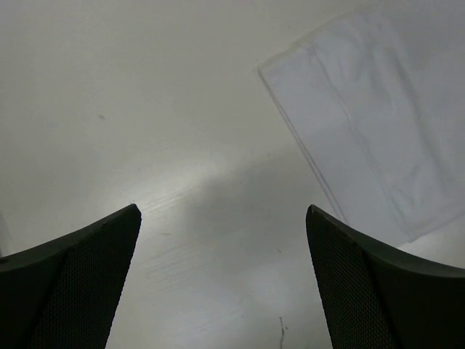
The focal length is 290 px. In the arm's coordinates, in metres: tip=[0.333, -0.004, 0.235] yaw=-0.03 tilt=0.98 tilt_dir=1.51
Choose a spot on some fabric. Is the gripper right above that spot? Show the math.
Fabric: at (368, 96)
Spot straight below the gripper: (221, 206)
Gap right in the picture ≈ 0.199 m
Gap up in the picture ≈ 0.149 m
Picture right, in the arm's axes = (cos(yaw), sin(yaw)) = (cos(-0.03), sin(-0.03)) = (1.000, -0.030)
Picture up, in the arm's axes = (-sin(yaw), cos(yaw)) = (0.030, 1.000)
Move = gap right * picture right + gap up * picture up = 0.199 * (1.000, -0.030) + 0.149 * (0.030, 1.000) = (0.203, 0.143) m
Target = tip + move = (0.333, -0.004) + (0.203, 0.143) = (0.536, 0.139) m
Length of the move = sqrt(0.203^2 + 0.143^2) = 0.248 m
Lined up (within 0.02 m)? 0.248 >= 0.02, so no
